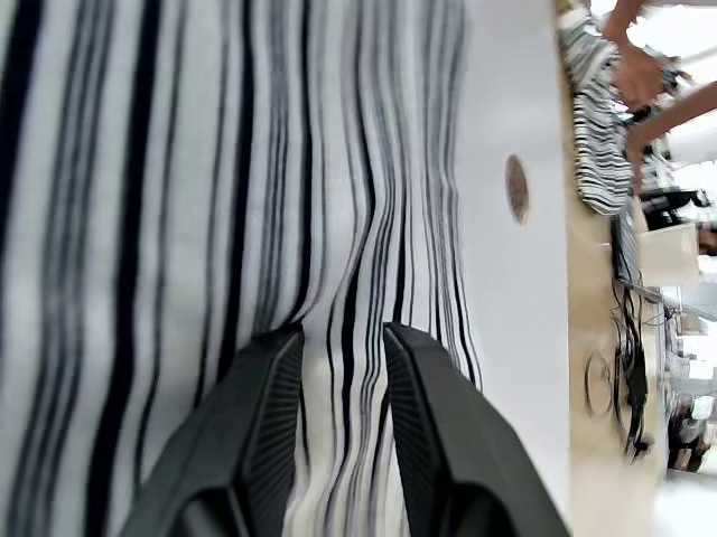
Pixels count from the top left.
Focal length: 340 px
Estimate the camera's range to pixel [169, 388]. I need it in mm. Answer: 80 mm
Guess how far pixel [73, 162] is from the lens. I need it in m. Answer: 0.081 m
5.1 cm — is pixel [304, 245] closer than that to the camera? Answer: no
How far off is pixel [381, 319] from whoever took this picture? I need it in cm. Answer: 12.1 cm
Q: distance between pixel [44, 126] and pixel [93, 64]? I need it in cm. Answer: 1.9 cm
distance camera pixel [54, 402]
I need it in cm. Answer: 7.8 cm
